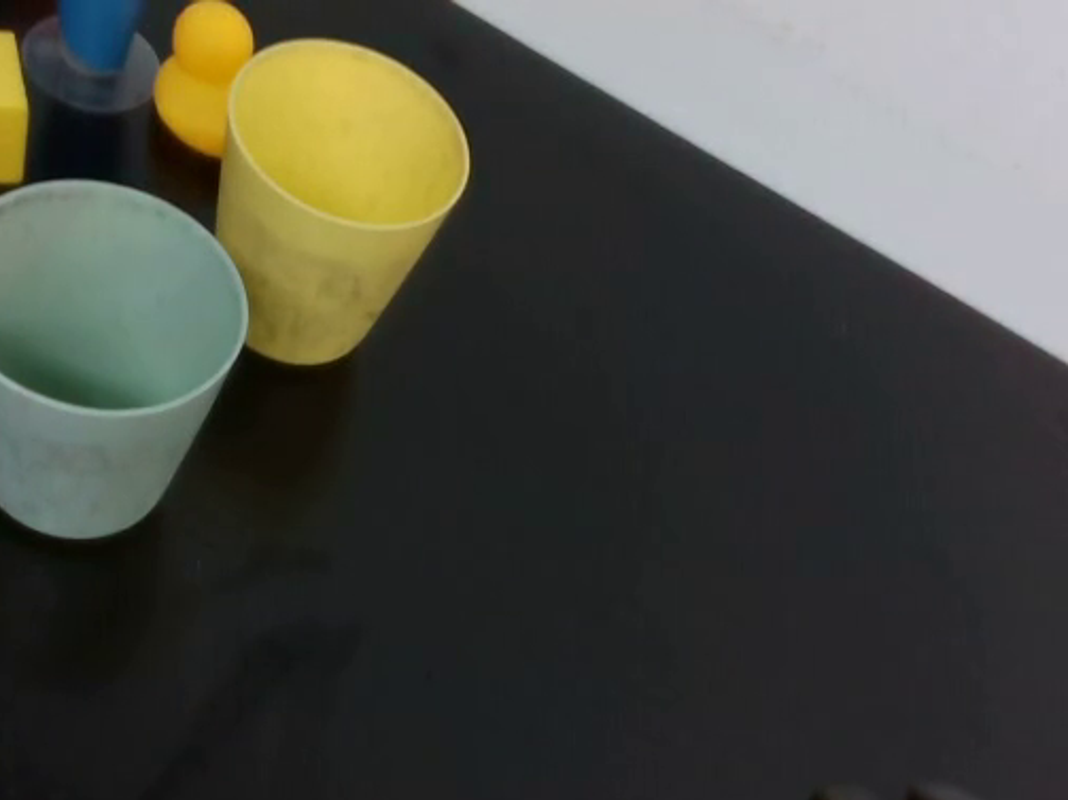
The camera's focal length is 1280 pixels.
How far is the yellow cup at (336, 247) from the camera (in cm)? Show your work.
Real size: about 11.5 cm
Edges: (324, 360), (358, 48)
Size in the image = sqrt((358 - 324)^2 + (360 - 48)^2) = 314 px
Distance from the camera = focal length * real size / size in the image = 1280 * 11.5 / 314 = 46.9 cm
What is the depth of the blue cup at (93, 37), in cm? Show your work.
Real size: about 2.6 cm
Edges: (64, 37), (132, 37)
Size in the image = 132 - 64 = 68 px
Distance from the camera = focal length * real size / size in the image = 1280 * 2.6 / 68 = 48.9 cm
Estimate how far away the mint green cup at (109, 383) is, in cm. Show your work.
Real size: about 10.9 cm
Edges: (72, 180), (135, 522)
Size in the image = sqrt((135 - 72)^2 + (522 - 180)^2) = 348 px
Distance from the camera = focal length * real size / size in the image = 1280 * 10.9 / 348 = 40.1 cm
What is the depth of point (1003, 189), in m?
0.625
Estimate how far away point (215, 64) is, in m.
0.502
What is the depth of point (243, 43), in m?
0.505
